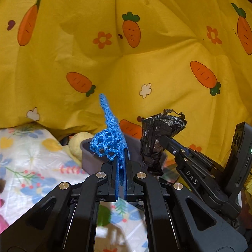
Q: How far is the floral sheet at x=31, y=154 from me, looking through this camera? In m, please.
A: I'd say 0.269 meters.
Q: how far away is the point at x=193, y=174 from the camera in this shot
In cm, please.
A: The camera is 11.0 centimeters from the point at x=193, y=174.
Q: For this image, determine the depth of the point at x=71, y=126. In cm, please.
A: Estimated at 53.5 centimeters.
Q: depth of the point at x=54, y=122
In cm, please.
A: Looks like 44.3 centimeters.
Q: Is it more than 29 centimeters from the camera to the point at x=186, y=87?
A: Yes
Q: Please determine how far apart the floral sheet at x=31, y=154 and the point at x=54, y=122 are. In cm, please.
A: Looks like 20.4 centimeters.
